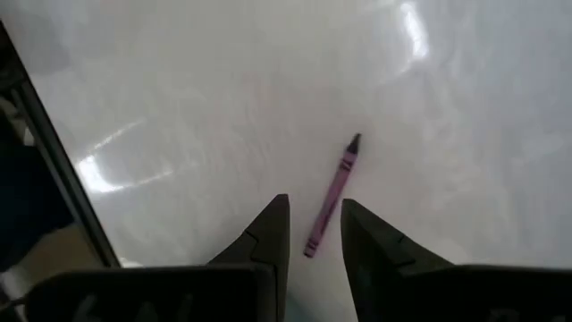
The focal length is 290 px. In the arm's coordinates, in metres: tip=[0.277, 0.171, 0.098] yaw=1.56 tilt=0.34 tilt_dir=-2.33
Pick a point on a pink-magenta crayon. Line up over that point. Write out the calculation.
Pink-magenta crayon: pixel (350, 155)
Where the gripper would land: (337, 174)
Offset right in the picture: about 0.008 m
Offset up in the picture: about 0.013 m
Picture right, in the arm's axes = (cos(yaw), sin(yaw)) = (cos(1.56), sin(1.56)) = (0.011, 1.000)
Picture up, in the arm's axes = (-sin(yaw), cos(yaw)) = (-1.000, 0.011)
Move = offset right * picture right + offset up * picture up = 0.008 * (0.011, 1.000) + 0.013 * (-1.000, 0.011) = (-0.013, 0.008) m
Goal = tip + move = (0.277, 0.171) + (-0.013, 0.008) = (0.264, 0.179) m
Length of the move = sqrt((-0.013)^2 + 0.008^2) = 0.015 m
Lined up to begin with (within 0.02 m)? 0.015 < 0.02, so yes
